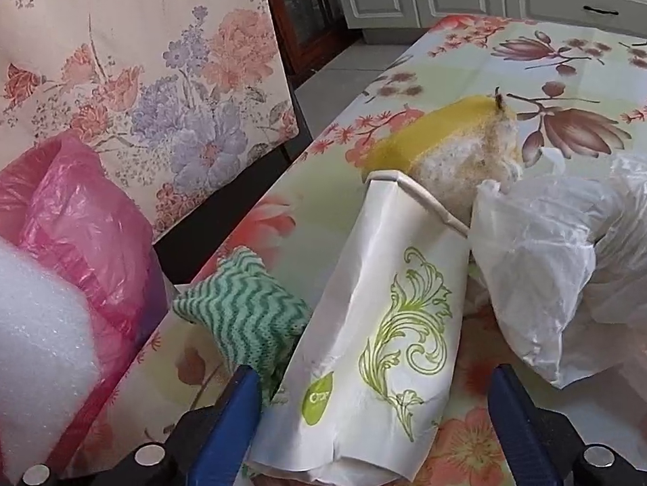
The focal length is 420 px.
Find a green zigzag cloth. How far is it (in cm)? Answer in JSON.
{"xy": [256, 322], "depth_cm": 13.6}
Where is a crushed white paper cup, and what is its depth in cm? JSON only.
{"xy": [354, 410], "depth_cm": 10.5}
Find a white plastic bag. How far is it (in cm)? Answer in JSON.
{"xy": [595, 270], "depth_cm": 10.3}
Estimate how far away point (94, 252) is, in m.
0.174
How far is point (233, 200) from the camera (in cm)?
58.5
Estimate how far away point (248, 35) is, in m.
0.494
